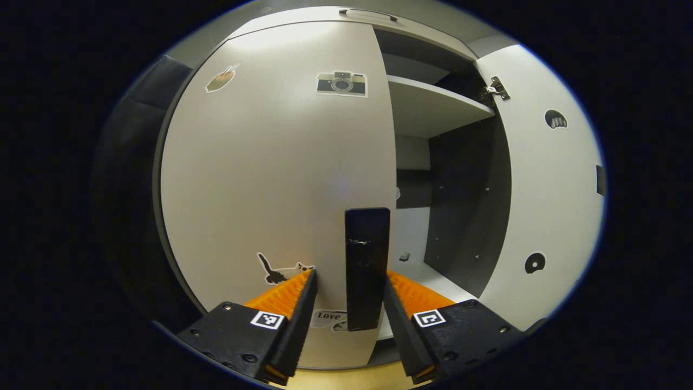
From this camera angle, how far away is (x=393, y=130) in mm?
132

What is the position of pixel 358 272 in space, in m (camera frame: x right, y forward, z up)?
(0.009, 0.114, -0.062)

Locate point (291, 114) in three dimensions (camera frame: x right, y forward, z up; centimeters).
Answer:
(-4.5, 12.4, 7.8)

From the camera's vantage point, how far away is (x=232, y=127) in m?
0.12

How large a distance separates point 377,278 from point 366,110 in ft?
0.51

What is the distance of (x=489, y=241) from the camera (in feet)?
0.75

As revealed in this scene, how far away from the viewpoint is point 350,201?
13.4 cm

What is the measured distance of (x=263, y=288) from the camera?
0.14 metres

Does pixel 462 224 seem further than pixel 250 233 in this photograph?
Yes

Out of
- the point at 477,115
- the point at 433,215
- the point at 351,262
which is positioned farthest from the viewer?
the point at 433,215

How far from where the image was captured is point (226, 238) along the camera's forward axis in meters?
0.13

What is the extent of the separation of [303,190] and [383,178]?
64 millimetres

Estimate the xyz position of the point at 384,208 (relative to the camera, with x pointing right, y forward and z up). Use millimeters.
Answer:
(26, 113, -9)

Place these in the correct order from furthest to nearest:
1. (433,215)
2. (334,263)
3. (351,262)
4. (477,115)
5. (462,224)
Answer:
(433,215) > (462,224) > (477,115) > (334,263) > (351,262)

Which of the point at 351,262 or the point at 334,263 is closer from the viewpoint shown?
the point at 351,262

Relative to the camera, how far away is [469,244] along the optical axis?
287 mm

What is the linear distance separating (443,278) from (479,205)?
237 millimetres

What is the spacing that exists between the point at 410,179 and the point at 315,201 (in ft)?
1.21

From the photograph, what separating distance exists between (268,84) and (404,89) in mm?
171

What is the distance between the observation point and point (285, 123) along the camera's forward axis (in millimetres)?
124

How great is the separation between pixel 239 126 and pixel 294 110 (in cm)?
5.2

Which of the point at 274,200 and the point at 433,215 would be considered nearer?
the point at 274,200

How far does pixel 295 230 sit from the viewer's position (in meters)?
0.13
